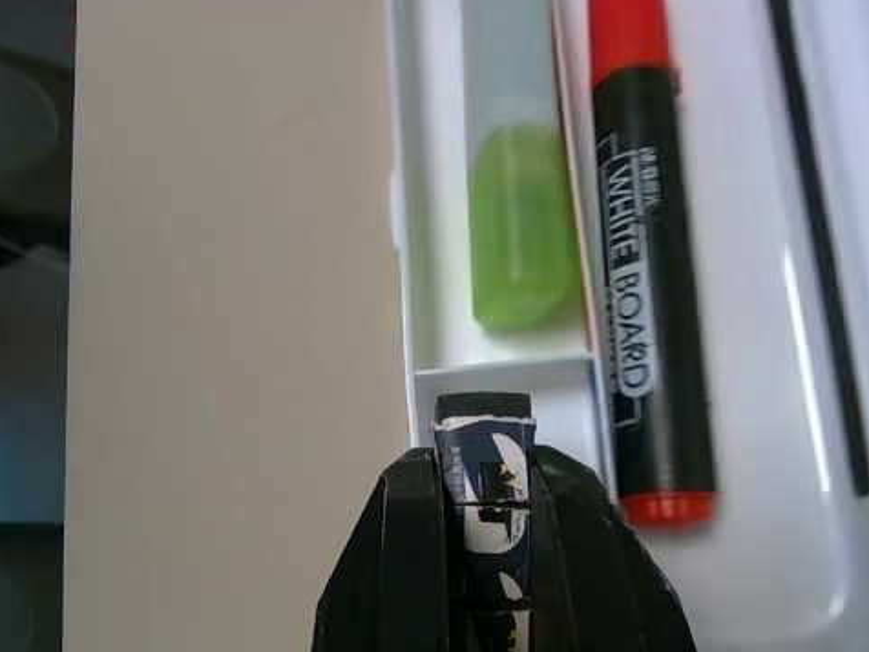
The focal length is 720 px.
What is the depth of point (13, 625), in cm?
29.8
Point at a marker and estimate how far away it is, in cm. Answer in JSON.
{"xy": [663, 459], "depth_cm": 13.2}
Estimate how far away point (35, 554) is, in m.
0.31
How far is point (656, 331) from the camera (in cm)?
13.5
